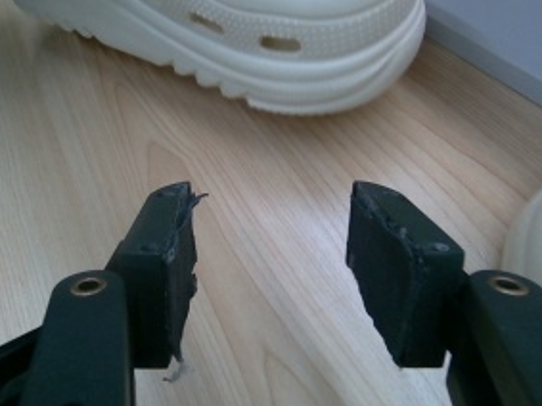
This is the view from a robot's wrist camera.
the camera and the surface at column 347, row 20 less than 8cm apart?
nope

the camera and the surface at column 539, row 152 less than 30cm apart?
yep

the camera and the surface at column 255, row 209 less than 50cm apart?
yep

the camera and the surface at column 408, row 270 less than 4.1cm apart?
nope

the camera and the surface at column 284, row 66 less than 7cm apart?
nope

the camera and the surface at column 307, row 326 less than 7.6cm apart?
nope

